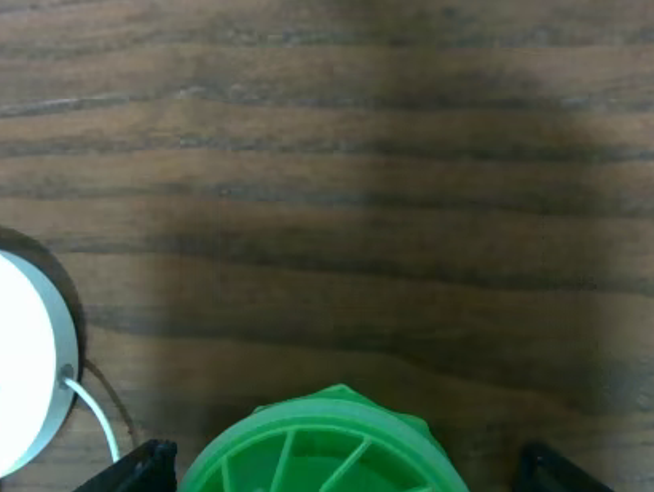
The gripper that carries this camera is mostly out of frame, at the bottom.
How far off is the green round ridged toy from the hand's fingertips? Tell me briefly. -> Close to 1.7 cm.
